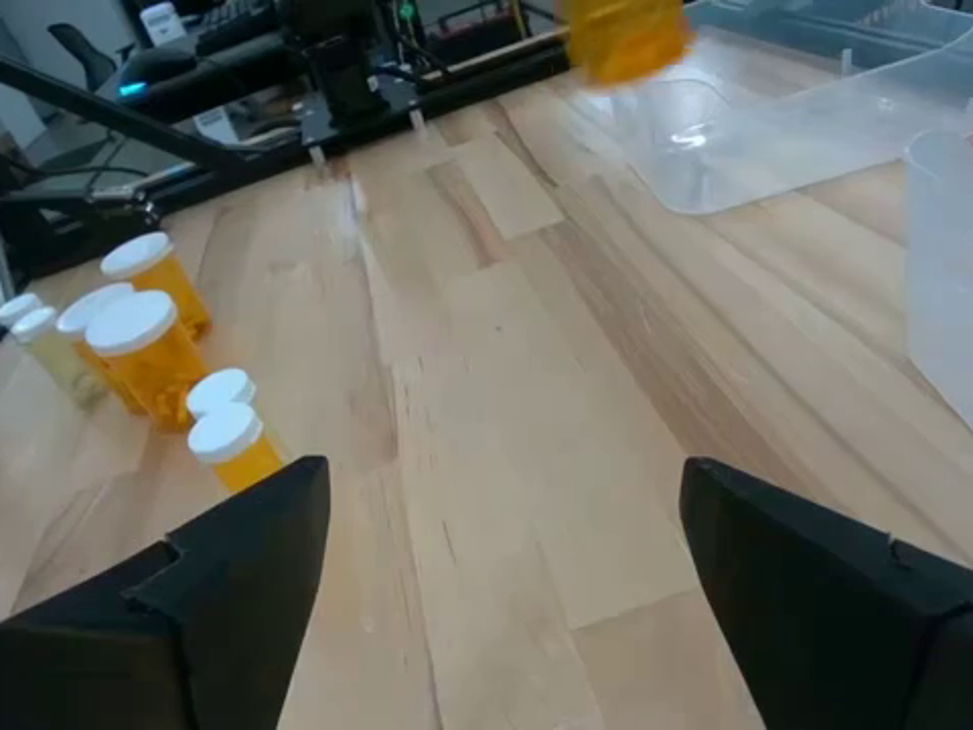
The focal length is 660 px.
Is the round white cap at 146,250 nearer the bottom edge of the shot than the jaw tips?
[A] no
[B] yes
A
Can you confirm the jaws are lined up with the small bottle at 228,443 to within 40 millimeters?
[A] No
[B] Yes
A
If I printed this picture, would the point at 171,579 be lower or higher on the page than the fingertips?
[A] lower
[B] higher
A
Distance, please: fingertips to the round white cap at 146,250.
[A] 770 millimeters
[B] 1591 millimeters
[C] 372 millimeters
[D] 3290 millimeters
C
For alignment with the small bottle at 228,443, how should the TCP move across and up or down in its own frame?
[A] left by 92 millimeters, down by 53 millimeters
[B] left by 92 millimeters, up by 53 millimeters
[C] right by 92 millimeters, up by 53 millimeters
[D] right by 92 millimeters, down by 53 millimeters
A
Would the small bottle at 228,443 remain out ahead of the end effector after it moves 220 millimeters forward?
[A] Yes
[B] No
B
